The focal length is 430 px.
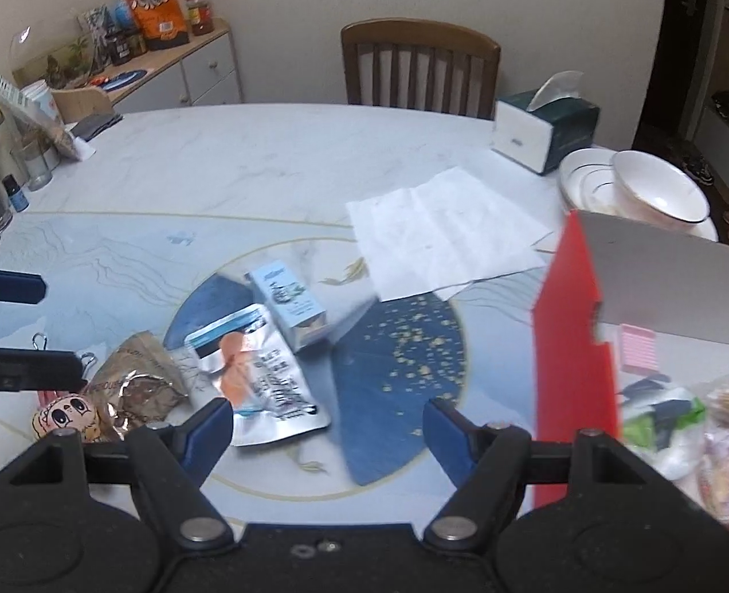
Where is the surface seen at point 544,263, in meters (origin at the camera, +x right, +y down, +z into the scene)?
(0.176, -0.032, 0.389)

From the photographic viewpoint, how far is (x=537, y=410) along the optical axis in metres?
0.285

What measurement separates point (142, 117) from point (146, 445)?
0.789m

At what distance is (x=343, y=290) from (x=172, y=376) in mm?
160

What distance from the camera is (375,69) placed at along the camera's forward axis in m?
1.149

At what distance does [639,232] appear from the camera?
0.266 metres

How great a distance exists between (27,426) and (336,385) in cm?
27.1

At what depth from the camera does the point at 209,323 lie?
0.345 metres

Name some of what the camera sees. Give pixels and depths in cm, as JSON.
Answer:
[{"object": "wooden chair", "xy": [420, 60], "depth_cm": 110.5}, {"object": "pale blue carton", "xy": [290, 308], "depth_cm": 31.2}, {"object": "brown foil packet", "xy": [138, 379], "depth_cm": 25.9}, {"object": "tissue box", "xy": [545, 129], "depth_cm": 44.9}, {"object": "red box", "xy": [575, 374], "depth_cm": 22.6}]

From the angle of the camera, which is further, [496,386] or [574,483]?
[496,386]

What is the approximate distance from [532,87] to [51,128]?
1221mm

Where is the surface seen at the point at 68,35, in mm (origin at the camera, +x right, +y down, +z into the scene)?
(-763, -706, 766)

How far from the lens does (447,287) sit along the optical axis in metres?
0.368

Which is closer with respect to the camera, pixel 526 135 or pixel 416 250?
pixel 416 250

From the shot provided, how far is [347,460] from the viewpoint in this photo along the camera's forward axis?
0.873ft

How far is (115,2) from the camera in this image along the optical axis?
36.58 inches

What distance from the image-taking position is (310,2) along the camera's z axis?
1021mm

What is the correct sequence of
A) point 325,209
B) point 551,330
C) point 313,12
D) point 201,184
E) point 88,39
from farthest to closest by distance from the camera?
1. point 313,12
2. point 88,39
3. point 201,184
4. point 325,209
5. point 551,330
